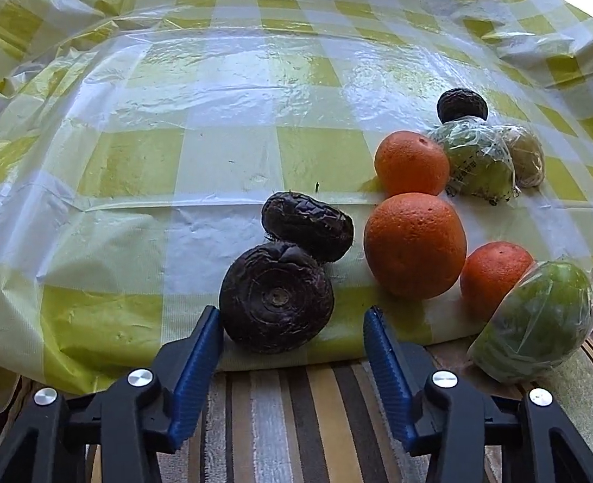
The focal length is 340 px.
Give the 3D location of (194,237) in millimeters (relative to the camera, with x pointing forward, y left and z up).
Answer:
(147, 46, 1)

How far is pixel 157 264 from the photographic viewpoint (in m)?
0.137

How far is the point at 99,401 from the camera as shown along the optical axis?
2.53 inches

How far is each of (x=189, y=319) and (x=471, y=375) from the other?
12.1 cm

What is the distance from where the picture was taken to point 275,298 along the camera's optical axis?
112 millimetres

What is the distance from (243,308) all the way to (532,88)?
0.500 meters

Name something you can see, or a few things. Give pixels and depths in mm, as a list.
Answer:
- striped cloth (292, 442): 99 mm
- worktop (184, 116): 196 mm
- dark wrinkled fruit (276, 306): 111 mm
- big orange (415, 243): 120 mm

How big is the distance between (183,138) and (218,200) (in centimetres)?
5.4

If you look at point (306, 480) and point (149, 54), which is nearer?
point (306, 480)

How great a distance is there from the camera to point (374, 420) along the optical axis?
0.105 meters

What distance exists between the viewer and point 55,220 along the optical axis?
13.0cm

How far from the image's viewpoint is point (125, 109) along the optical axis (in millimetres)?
193

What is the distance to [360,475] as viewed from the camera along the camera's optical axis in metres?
0.088

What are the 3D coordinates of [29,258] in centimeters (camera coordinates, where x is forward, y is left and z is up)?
(11.1, 11.6, -0.8)

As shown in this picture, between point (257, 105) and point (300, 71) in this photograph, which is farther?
point (300, 71)

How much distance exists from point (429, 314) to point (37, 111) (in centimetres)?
28.0

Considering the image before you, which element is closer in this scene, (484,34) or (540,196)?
(540,196)

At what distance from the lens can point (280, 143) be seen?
19.1cm
